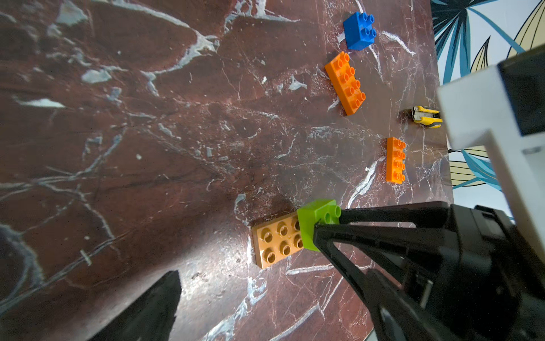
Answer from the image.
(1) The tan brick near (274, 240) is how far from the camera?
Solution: Approximately 16.2 cm.
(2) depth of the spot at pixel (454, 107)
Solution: Close to 8.8 cm.
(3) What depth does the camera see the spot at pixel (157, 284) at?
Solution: It's 8.1 cm away.
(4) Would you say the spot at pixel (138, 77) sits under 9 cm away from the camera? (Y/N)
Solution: N
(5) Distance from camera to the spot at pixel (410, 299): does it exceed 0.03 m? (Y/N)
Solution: Y
